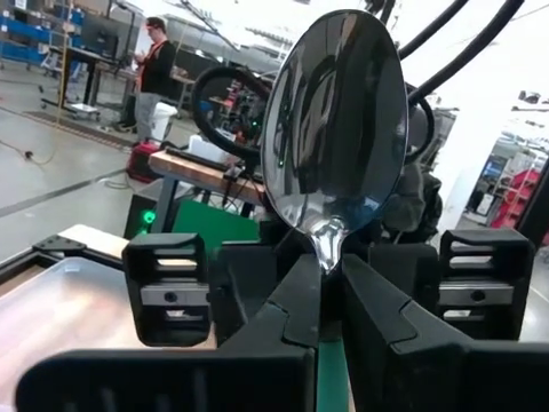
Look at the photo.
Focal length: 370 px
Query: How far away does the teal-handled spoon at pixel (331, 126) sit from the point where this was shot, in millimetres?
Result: Looks like 108 millimetres.
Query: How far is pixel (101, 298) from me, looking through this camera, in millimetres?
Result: 584 millimetres or so.
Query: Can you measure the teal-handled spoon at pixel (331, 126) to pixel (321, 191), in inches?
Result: Roughly 0.8 inches in a straight line.
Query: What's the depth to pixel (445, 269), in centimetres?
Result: Depth: 17.7 centimetres.
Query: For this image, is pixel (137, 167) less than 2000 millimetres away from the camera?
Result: nope
